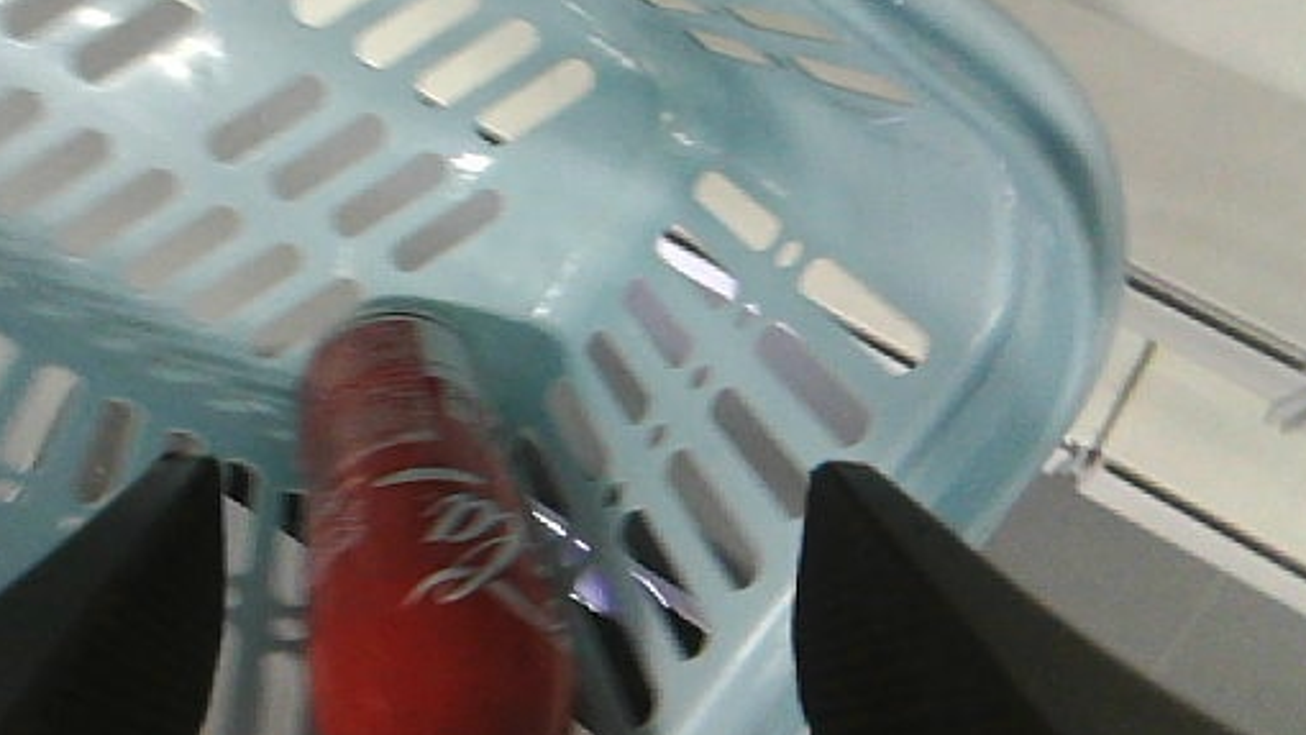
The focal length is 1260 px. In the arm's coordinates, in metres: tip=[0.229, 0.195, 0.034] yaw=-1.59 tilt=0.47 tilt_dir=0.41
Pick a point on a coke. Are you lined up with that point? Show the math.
Coke: pixel (436, 628)
Where the gripper would land: (659, 405)
Error right in the picture ≈ -0.032 m
Error up in the picture ≈ -0.035 m
Picture right, in the arm's axes = (cos(yaw), sin(yaw)) = (cos(-1.59), sin(-1.59)) = (-0.019, -1.000)
Picture up, in the arm's axes = (-sin(yaw), cos(yaw)) = (1.000, -0.019)
Move = error right × picture right + error up × picture up = -0.032 × (-0.019, -1.000) + (-0.035) × (1.000, -0.019) = (-0.034, 0.033) m
Target = tip + move = (0.229, 0.195) + (-0.034, 0.033) = (0.195, 0.228) m
Length of the move = √((-0.034)² + 0.033²) = 0.047 m
Lined up (within 0.02 m)? 0.047 ≥ 0.02, so no
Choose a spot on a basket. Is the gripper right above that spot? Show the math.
Basket: pixel (170, 14)
Where the gripper would land: (659, 405)
Error right in the picture ≈ -0.132 m
Error up in the picture ≈ 0.097 m
Picture right, in the arm's axes = (cos(yaw), sin(yaw)) = (cos(-1.59), sin(-1.59)) = (-0.019, -1.000)
Picture up, in the arm's axes = (-sin(yaw), cos(yaw)) = (1.000, -0.019)
Move = error right × picture right + error up × picture up = -0.132 × (-0.019, -1.000) + 0.097 × (1.000, -0.019) = (0.100, 0.130) m
Target = tip + move = (0.229, 0.195) + (0.100, 0.130) = (0.329, 0.325) m
Length of the move = √(0.100² + 0.130²) = 0.164 m
Lined up (within 0.02 m)? 0.164 ≥ 0.02, so no
